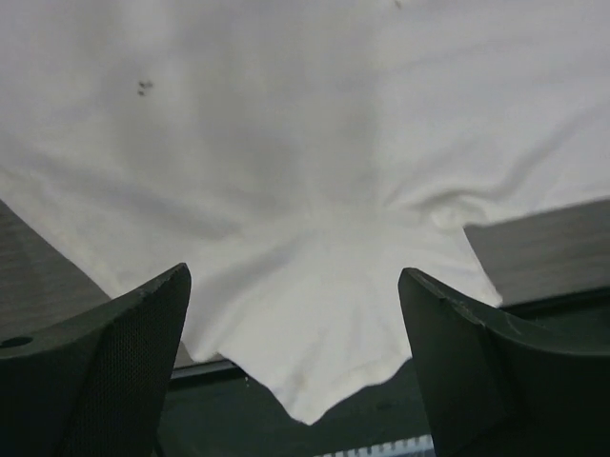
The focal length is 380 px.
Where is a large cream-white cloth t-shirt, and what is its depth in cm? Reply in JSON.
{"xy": [301, 149], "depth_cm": 21.7}
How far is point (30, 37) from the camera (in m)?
0.181
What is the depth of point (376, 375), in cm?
29.4
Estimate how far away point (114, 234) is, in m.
0.227
